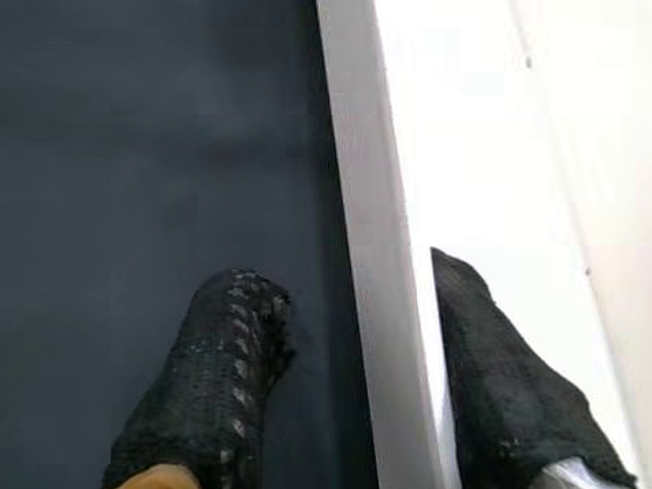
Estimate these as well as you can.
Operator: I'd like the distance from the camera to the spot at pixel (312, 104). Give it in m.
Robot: 0.142 m
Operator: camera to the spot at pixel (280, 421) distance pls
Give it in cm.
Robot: 9.8 cm
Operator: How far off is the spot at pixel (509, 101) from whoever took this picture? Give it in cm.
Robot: 17.4 cm
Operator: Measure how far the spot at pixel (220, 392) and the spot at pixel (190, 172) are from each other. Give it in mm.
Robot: 70 mm
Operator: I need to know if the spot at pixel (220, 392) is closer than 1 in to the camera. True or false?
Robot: false
